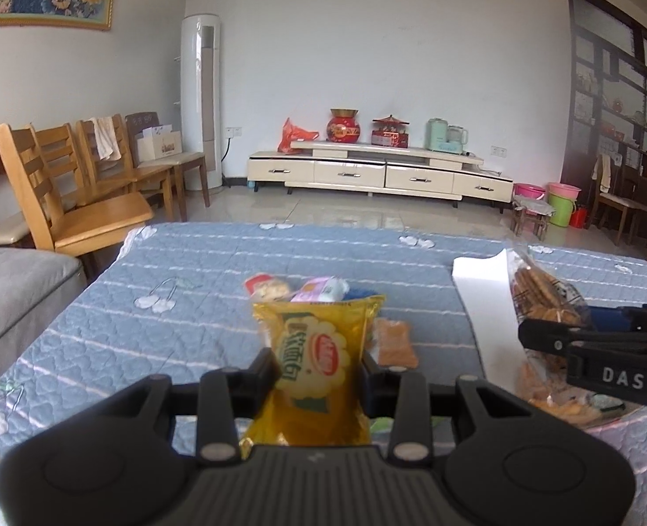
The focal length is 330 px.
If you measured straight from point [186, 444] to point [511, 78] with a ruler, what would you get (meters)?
3.335 m.
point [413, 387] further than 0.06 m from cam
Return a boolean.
True
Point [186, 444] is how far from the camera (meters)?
0.222 m.
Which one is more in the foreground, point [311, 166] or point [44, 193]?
Point [44, 193].
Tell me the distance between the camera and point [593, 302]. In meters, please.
0.440 m.
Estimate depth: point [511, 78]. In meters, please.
2.290 m.
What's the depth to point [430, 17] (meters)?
2.170 m.
